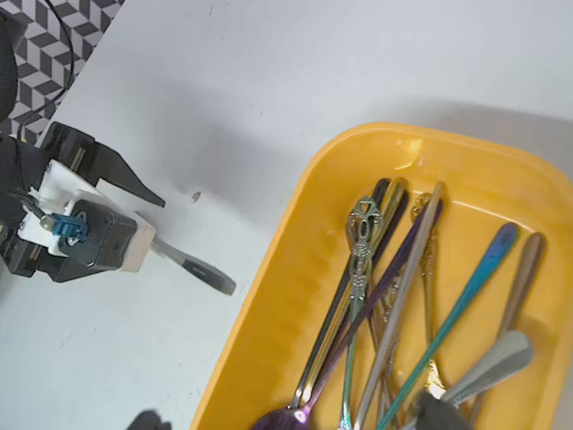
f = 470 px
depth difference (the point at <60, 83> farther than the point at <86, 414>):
0.263 m
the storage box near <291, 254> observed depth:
0.310 m
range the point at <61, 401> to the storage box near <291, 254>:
0.261 m
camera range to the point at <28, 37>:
0.605 m
